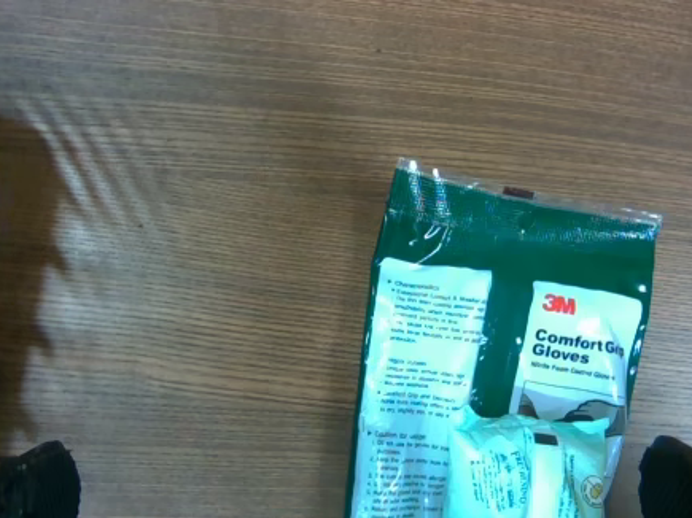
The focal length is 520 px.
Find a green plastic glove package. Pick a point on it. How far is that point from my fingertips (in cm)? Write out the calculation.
Where the fingertips would meet: pixel (368, 469), depth ≈ 9.5 cm
Green plastic glove package: pixel (514, 272), depth ≈ 23.5 cm
Forward = object depth - fingertip depth = 23.5 - 9.5 = 14.0 cm
Right of the fingertips ≈ 6.5 cm
Down from the fingertips ≈ -4.0 cm
Total distance = √(forward² + right² + down²) = √(14.0² + 6.5² + (-4.0)²) = 15.9 cm
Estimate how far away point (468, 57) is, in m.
0.26
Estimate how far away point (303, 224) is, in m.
0.24
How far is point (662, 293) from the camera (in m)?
0.26
